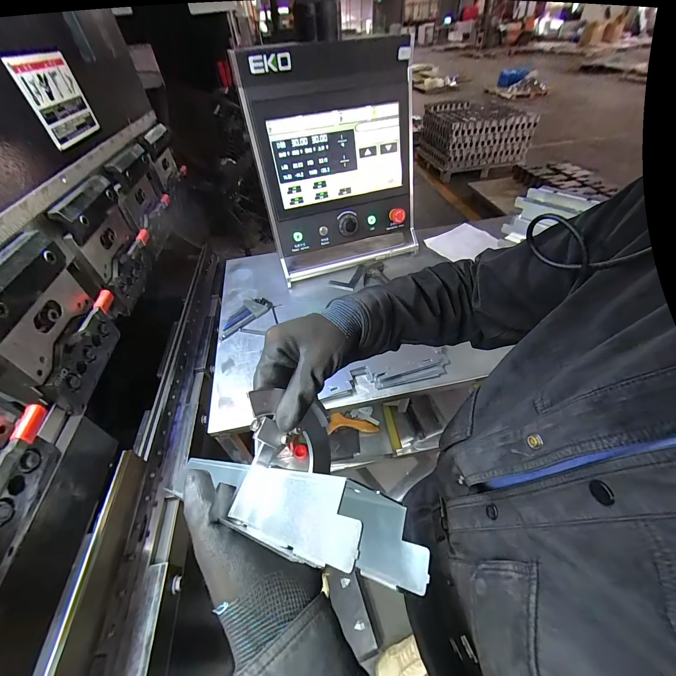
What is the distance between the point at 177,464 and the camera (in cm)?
59.4

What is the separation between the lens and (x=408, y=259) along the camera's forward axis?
0.989 m

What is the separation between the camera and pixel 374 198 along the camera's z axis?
881mm

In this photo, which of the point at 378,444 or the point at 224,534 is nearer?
the point at 224,534

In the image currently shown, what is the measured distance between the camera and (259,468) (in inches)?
10.32

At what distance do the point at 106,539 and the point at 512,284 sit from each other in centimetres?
68.2

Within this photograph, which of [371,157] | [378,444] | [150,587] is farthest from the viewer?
[378,444]

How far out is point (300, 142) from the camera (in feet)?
2.471

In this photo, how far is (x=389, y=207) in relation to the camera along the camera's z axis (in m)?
0.899

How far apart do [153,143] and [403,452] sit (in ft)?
3.378

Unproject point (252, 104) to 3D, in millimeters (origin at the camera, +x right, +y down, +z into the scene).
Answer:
(-193, -526, 687)

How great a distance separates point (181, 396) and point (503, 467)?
2.190 ft

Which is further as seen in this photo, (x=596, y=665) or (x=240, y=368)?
(x=240, y=368)

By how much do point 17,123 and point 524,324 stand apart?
0.715 metres

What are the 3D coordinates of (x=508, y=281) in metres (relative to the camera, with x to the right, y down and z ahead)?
(0.206, -0.069, 0.369)

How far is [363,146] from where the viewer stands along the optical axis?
0.803 meters

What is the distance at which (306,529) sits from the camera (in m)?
0.186

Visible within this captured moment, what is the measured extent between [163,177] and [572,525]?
0.975m

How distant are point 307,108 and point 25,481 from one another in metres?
0.928

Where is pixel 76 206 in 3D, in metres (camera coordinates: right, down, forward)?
(-0.375, -0.189, 0.438)

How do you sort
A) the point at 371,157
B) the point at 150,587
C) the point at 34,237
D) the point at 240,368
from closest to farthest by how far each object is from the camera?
the point at 34,237 < the point at 150,587 < the point at 240,368 < the point at 371,157

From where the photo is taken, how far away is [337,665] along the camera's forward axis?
197mm

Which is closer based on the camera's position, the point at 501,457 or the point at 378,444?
the point at 501,457
